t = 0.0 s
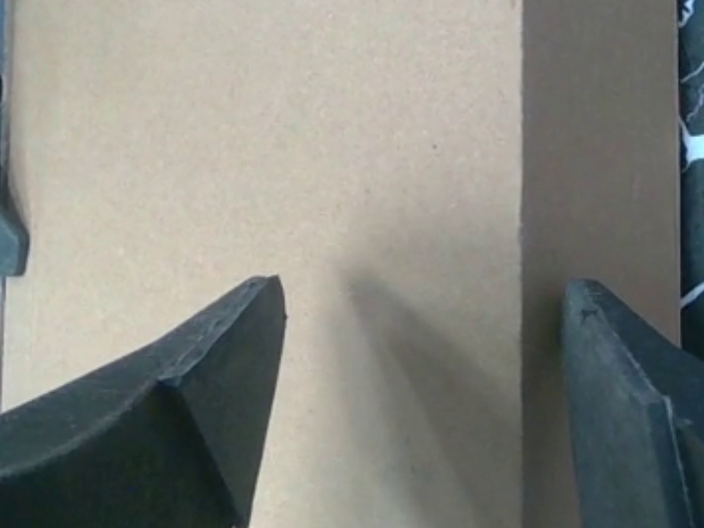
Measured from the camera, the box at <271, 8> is 7.4 in away.
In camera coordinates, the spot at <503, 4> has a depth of 5.7 in.
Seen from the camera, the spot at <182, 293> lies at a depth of 8.2 in.
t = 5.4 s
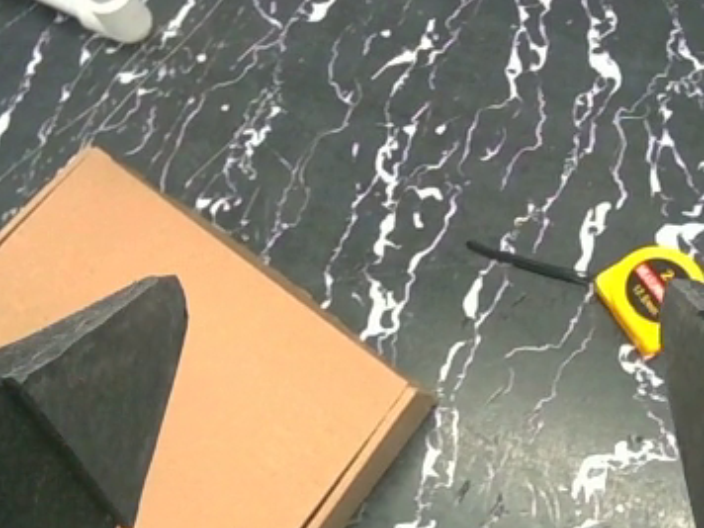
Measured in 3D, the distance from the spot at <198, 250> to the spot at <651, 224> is 10.9 in.
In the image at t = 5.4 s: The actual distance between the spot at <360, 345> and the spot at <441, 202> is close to 4.7 in.
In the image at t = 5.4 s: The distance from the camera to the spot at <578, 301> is 20.3 in.
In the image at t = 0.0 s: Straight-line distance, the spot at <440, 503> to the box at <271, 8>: 4.3 in.
